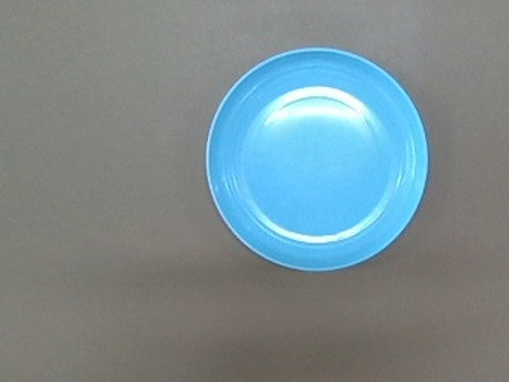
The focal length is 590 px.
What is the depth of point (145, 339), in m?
0.58
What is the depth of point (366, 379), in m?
0.60
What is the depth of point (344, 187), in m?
0.55
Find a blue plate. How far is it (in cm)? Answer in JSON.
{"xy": [317, 145], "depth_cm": 54.3}
